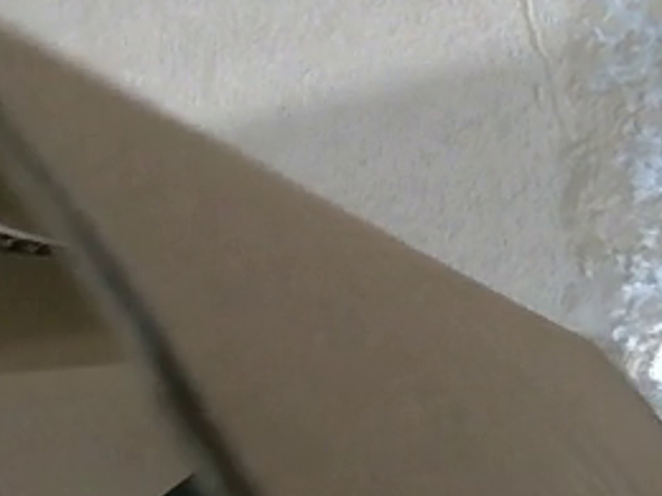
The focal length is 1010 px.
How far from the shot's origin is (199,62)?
0.19 m

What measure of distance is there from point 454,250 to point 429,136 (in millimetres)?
20

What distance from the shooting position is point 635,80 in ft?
0.51

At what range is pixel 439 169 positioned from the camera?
0.17 m

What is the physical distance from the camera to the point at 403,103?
0.566 ft

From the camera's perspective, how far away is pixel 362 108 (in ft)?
0.57

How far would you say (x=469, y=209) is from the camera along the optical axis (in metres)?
0.16

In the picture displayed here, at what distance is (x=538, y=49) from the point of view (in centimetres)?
16.4

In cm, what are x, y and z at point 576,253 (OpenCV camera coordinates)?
(3.8, 0.1, 15.4)

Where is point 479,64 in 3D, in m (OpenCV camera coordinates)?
(0.025, -0.030, 0.168)

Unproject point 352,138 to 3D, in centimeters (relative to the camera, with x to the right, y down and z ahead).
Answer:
(0.4, -1.9, 17.5)

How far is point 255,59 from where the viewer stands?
7.36 inches

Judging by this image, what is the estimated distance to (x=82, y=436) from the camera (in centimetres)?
18.1
